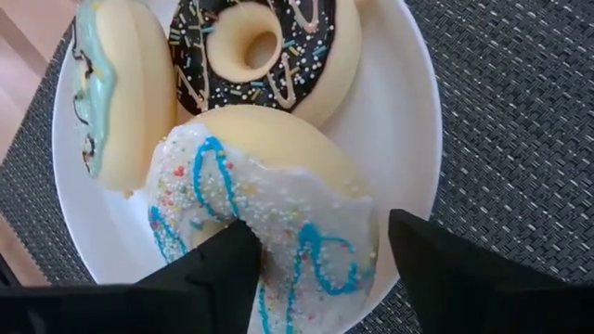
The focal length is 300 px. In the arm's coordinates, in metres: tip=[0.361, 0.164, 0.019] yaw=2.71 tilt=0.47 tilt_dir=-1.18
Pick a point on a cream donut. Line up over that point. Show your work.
Cream donut: at (269, 204)
Going straight down, the gripper lands at: (327, 220)
Offset right in the image ≈ -0.009 m
Offset up in the image ≈ 0.010 m
Image right, in the arm's axes = (cos(yaw), sin(yaw)) = (cos(2.71), sin(2.71)) = (-0.908, 0.418)
Image up, in the arm's axes = (-sin(yaw), cos(yaw)) = (-0.418, -0.908)
Move = offset right * image right + offset up * image up = -0.009 * (-0.908, 0.418) + 0.010 * (-0.418, -0.908) = (0.004, -0.013) m
New position = tip + move = (0.361, 0.164) + (0.004, -0.013) = (0.365, 0.151) m
Length of the move = sqrt(0.004^2 + (-0.013)^2) = 0.014 m
Lined up to begin with (within 0.02 m)? 0.014 < 0.02, so yes
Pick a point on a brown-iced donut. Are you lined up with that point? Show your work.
Brown-iced donut: at (306, 56)
Going straight down, the gripper lands at: (327, 220)
Offset right in the image ≈ -0.007 m
Offset up in the image ≈ 0.058 m
Image right, in the arm's axes = (cos(yaw), sin(yaw)) = (cos(2.71), sin(2.71)) = (-0.908, 0.418)
Image up, in the arm's axes = (-sin(yaw), cos(yaw)) = (-0.418, -0.908)
Move = offset right * image right + offset up * image up = -0.007 * (-0.908, 0.418) + 0.058 * (-0.418, -0.908) = (-0.018, -0.056) m
New position = tip + move = (0.361, 0.164) + (-0.018, -0.056) = (0.343, 0.108) m
Length of the move = sqrt((-0.018)^2 + (-0.056)^2) = 0.059 m
Lined up (within 0.02 m)? 0.059 >= 0.02, so no
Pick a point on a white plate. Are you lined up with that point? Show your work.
White plate: at (419, 110)
Going straight down, the gripper lands at: (327, 220)
Offset right in the image ≈ 0.030 m
Offset up in the image ≈ 0.039 m
Image right, in the arm's axes = (cos(yaw), sin(yaw)) = (cos(2.71), sin(2.71)) = (-0.908, 0.418)
Image up, in the arm's axes = (-sin(yaw), cos(yaw)) = (-0.418, -0.908)
Move = offset right * image right + offset up * image up = 0.030 * (-0.908, 0.418) + 0.039 * (-0.418, -0.908) = (-0.044, -0.023) m
New position = tip + move = (0.361, 0.164) + (-0.044, -0.023) = (0.317, 0.141) m
Length of the move = sqrt((-0.044)^2 + (-0.023)^2) = 0.050 m
Lined up (within 0.02 m)? 0.050 >= 0.02, so no
